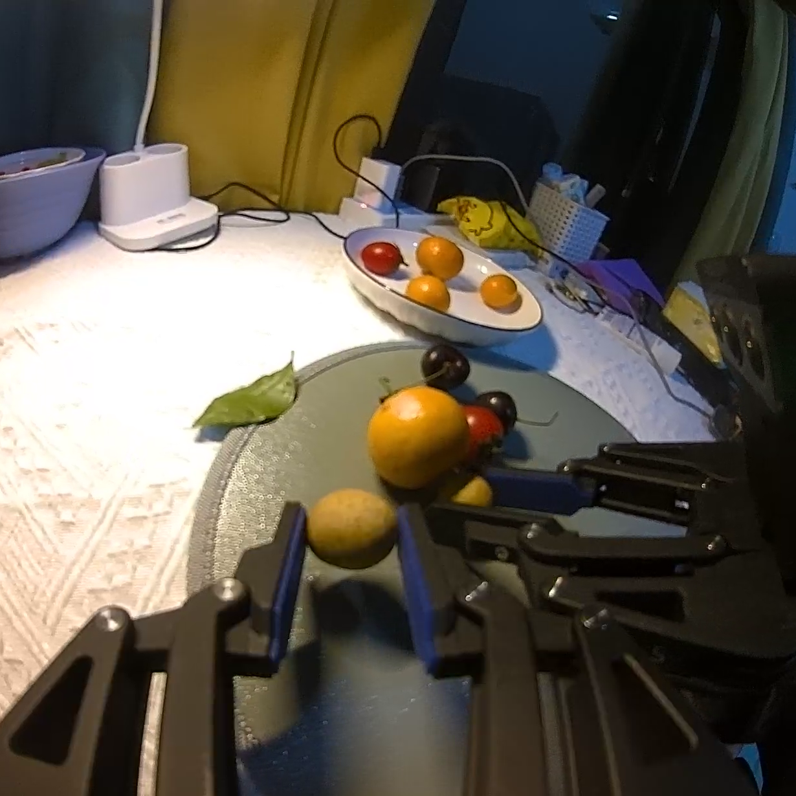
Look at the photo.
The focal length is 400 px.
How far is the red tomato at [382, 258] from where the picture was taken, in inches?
About 12.2 inches.
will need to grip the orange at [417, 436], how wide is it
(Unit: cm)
About 4.2 centimetres.
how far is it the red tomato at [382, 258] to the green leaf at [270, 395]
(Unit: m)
About 0.181 metres.
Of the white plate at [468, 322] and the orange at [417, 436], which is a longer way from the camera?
The white plate.
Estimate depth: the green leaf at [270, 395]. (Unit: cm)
About 19.1 centimetres.
